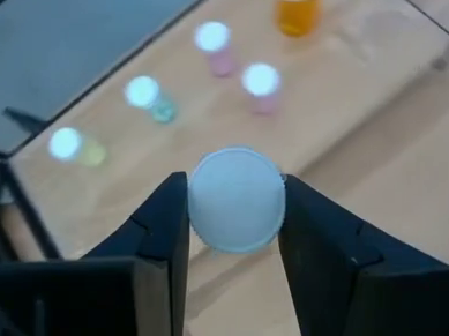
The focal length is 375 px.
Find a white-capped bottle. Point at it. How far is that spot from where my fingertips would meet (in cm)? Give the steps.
Where the fingertips would meet: pixel (236, 198), depth ≈ 11.0 cm
White-capped bottle: pixel (236, 199), depth ≈ 9.9 cm
Forward = object depth - fingertip depth = 9.9 - 11.0 = -1.1 cm
Right of the fingertips ≈ -0.1 cm
Down from the fingertips ≈ -0.1 cm
Straight-line distance = √(forward² + right² + down²) = √((-1.1)² + (-0.1)² + (-0.1)²) = 1.1 cm
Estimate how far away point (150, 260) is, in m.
0.06
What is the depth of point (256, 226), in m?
0.10
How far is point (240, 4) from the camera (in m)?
0.38
